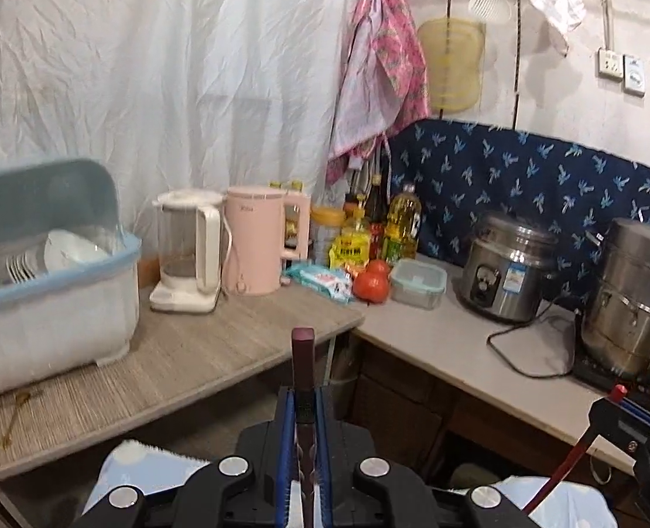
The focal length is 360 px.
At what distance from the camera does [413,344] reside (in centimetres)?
73.7

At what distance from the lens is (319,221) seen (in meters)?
1.018

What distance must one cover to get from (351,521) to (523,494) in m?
0.497

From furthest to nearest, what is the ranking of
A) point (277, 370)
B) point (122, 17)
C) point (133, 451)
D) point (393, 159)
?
1. point (393, 159)
2. point (277, 370)
3. point (122, 17)
4. point (133, 451)

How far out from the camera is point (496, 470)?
854mm

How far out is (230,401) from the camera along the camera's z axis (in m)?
0.928

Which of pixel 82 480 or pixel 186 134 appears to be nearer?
pixel 82 480

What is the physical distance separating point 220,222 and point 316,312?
0.280 metres

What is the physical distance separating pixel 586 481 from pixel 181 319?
930 millimetres

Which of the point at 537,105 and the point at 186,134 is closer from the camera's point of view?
the point at 186,134

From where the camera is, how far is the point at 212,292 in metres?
0.720

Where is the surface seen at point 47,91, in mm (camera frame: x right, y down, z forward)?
(-507, -345, 470)

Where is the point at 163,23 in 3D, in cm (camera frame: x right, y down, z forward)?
(-32.5, -52.1, 58.3)

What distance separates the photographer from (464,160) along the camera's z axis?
114.3cm

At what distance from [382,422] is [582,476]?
22.55 inches

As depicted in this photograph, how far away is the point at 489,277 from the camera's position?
33.63 inches

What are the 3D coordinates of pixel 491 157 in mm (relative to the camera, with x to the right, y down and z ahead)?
(548, -361, 1071)

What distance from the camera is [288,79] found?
94.1 centimetres

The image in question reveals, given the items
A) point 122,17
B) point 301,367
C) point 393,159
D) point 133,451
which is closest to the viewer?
point 301,367

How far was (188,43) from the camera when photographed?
0.641m

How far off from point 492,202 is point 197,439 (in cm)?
113.7

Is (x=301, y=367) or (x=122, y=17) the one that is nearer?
(x=301, y=367)

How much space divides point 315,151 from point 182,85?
500mm
